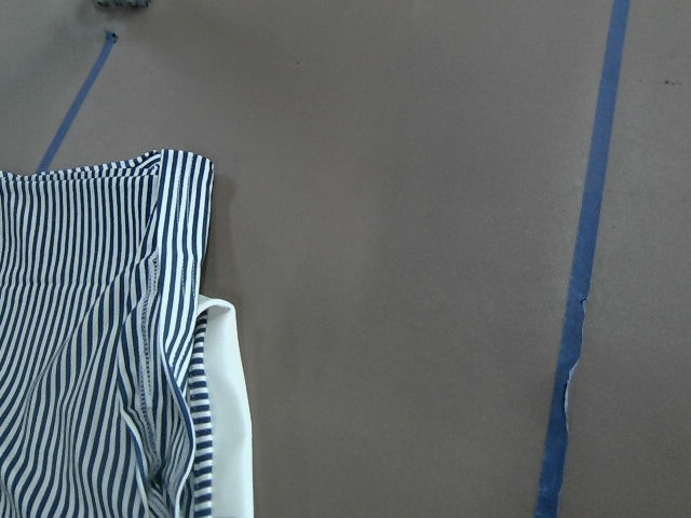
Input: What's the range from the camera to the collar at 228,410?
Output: 28.0 centimetres
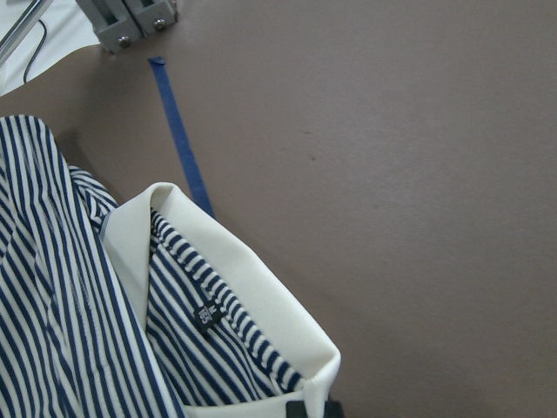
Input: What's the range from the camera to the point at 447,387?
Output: 17.3 centimetres
